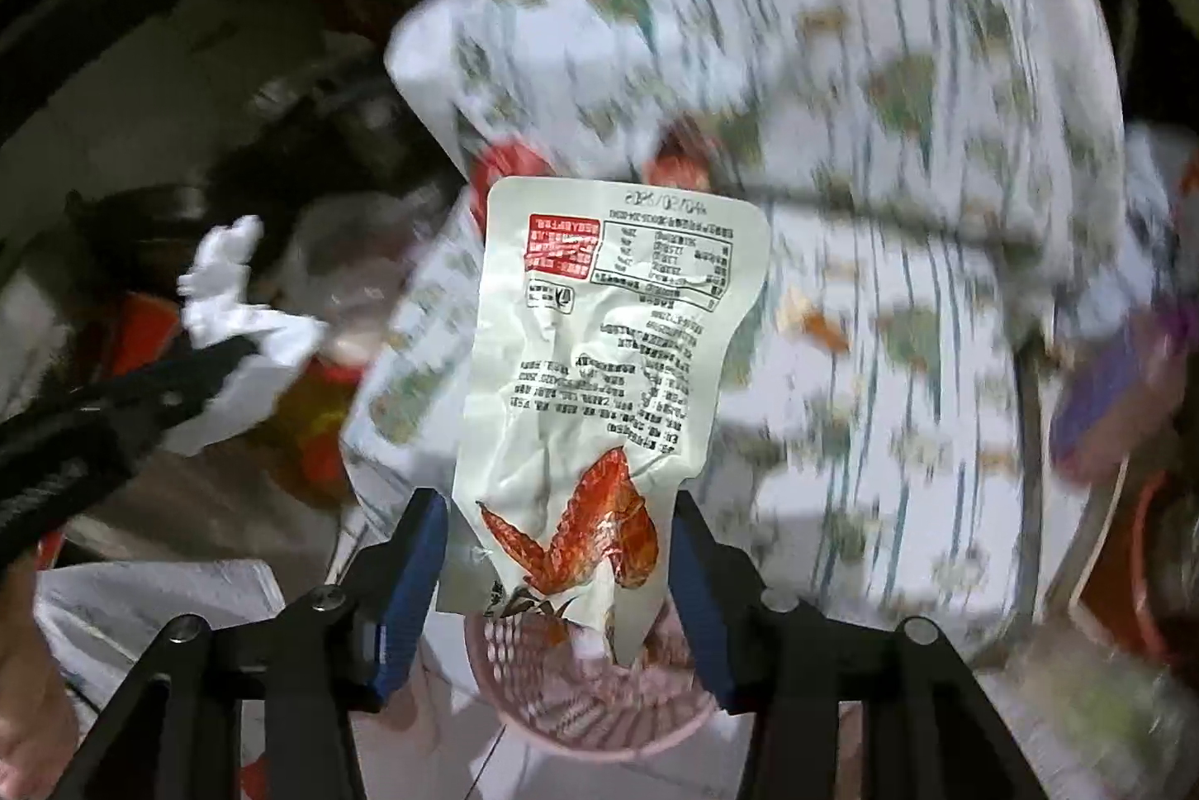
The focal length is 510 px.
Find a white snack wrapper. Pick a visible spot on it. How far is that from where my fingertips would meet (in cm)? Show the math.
Where the fingertips would meet: at (551, 509), depth ≈ 12.9 cm
White snack wrapper: at (615, 293), depth ≈ 12.8 cm
Forward = object depth − fingertip depth = 12.8 − 12.9 = -0.1 cm
Right of the fingertips ≈ 1.6 cm
Down from the fingertips ≈ -5.6 cm
Total distance = √(forward² + right² + down²) = √((-0.1)² + 1.6² + (-5.6)²) = 5.8 cm
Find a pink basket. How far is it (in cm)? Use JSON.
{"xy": [588, 730], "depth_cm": 37.9}
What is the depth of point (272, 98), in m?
0.675
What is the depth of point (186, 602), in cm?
31.8
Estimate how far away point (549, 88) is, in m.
0.429
